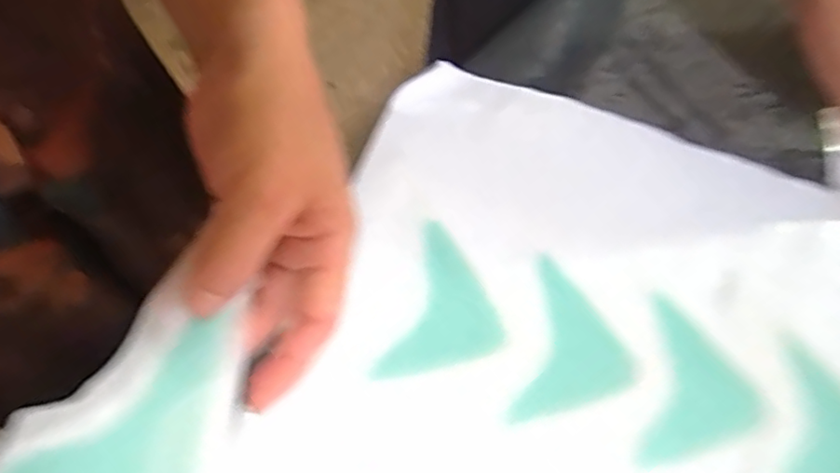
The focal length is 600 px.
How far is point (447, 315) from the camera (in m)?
0.387
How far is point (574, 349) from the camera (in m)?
0.378
